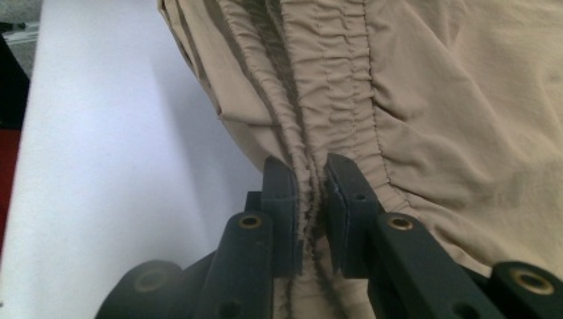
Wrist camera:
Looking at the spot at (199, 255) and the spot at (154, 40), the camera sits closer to the spot at (199, 255).
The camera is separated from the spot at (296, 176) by 0.094 metres.
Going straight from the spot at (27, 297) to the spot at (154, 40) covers 0.145 metres.
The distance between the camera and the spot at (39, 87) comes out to 0.157 metres.
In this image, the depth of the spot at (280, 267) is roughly 0.076 metres.
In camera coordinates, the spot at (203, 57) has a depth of 0.099 metres.
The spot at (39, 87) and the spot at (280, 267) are 0.170 metres apart.
